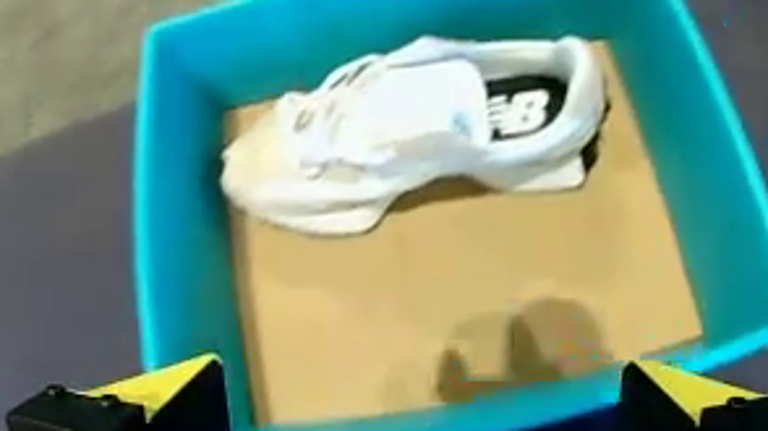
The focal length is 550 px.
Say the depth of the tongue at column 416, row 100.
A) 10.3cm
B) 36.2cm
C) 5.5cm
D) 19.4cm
B)
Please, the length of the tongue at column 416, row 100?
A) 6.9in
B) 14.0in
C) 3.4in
C)
